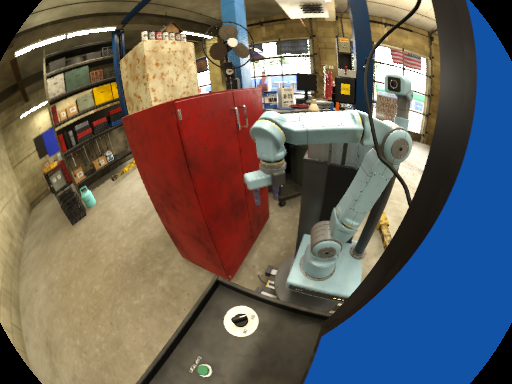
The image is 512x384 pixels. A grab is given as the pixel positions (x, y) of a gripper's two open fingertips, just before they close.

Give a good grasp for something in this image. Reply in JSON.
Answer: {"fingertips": [[238, 314], [243, 331]]}

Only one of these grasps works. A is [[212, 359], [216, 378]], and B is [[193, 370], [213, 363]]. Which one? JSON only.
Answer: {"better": "B", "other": "slips"}

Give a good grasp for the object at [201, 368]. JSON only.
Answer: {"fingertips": [[203, 359], [207, 381]]}

